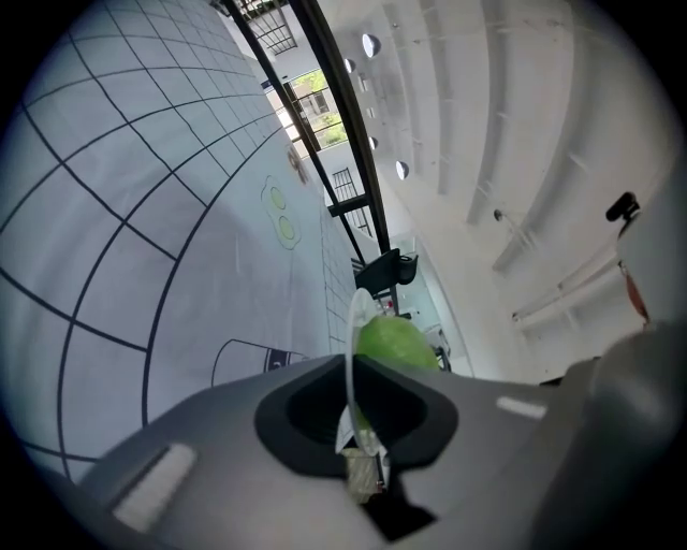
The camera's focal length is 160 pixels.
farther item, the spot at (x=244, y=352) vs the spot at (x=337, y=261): The spot at (x=337, y=261)
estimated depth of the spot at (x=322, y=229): 0.542 meters
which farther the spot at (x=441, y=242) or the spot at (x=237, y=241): The spot at (x=441, y=242)
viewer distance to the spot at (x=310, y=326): 0.274 meters
